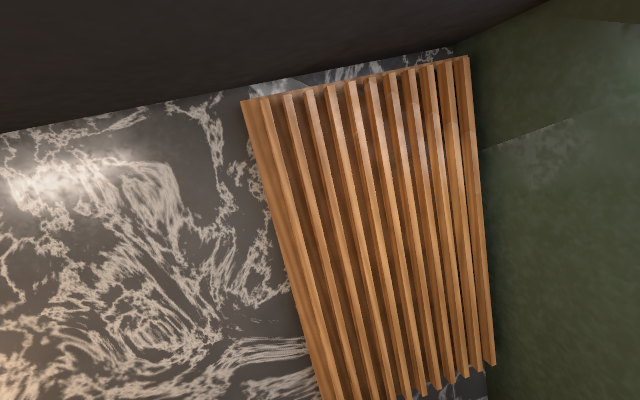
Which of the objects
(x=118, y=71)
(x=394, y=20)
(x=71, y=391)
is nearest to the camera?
(x=118, y=71)

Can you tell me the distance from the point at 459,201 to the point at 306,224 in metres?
0.70

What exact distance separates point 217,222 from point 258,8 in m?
0.96

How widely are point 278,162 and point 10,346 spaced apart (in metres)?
1.33

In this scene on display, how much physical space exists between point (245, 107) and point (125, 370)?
4.231 ft

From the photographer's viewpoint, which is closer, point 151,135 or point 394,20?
point 394,20

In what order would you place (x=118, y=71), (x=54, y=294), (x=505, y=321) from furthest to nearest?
1. (x=505, y=321)
2. (x=54, y=294)
3. (x=118, y=71)

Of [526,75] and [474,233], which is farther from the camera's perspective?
[474,233]

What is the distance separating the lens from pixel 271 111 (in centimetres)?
112.8

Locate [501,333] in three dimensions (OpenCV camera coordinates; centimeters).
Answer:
(100.7, 74.1, 162.2)

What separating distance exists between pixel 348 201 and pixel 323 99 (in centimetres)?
42.3

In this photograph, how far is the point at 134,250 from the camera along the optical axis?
48.66 inches

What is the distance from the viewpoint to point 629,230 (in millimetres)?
911

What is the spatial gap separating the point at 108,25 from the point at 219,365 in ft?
4.79

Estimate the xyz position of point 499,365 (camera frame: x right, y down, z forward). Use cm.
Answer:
(105.4, 97.1, 171.6)

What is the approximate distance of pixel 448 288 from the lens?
1.45 metres

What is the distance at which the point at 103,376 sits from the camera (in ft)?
4.28

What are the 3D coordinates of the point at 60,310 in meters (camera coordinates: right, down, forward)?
(-1.076, 0.458, 1.212)

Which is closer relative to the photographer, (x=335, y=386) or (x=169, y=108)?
(x=169, y=108)

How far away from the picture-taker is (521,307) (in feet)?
4.69

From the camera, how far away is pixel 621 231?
3.060 ft

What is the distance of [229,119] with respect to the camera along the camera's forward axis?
4.026ft

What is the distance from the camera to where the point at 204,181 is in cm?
125.0
